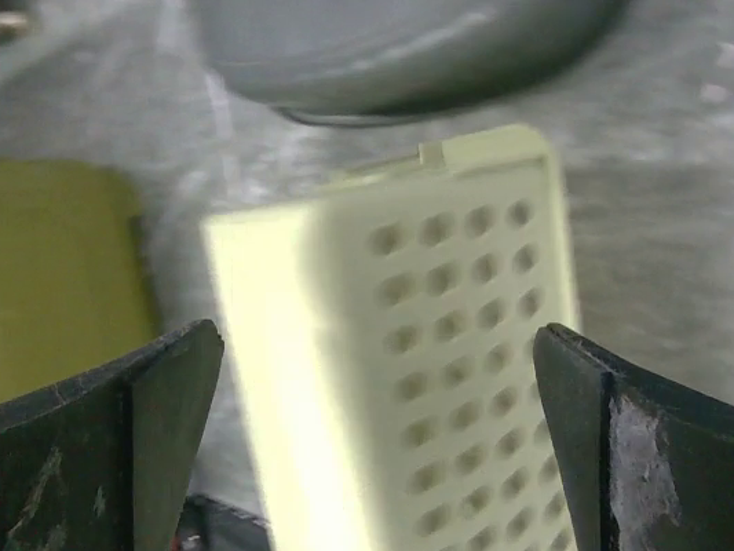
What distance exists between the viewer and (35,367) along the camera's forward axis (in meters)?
0.42

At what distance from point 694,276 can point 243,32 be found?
25.5 cm

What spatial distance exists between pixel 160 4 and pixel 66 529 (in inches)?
17.26

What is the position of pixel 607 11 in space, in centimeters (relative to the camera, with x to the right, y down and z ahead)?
(10.2, -11.1, 21.9)

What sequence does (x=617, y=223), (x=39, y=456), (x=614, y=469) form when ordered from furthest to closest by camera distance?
(x=617, y=223) → (x=614, y=469) → (x=39, y=456)

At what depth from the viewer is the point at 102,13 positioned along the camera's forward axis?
1.557 feet

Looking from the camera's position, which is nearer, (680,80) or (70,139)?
(680,80)

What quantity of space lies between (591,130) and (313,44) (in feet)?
0.46

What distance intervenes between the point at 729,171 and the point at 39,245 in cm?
45.3

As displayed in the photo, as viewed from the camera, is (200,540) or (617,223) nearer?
(617,223)

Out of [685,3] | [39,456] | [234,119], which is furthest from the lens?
[234,119]

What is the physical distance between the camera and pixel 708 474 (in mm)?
69

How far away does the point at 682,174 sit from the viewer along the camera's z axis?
0.23 m

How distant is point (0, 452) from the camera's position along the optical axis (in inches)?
2.62

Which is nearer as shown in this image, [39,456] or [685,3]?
[39,456]

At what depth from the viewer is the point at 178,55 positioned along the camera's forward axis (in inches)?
16.65

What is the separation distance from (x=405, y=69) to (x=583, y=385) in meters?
0.18

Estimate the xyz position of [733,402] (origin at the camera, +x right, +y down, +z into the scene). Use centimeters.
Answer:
(16.5, 5.8, 23.4)

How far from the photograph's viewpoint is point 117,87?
1.593ft

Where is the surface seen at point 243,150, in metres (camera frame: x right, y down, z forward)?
(-0.090, -0.091, 0.400)

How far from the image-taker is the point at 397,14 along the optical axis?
0.23 meters

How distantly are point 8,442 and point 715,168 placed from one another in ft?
0.82

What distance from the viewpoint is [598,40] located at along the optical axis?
0.23m
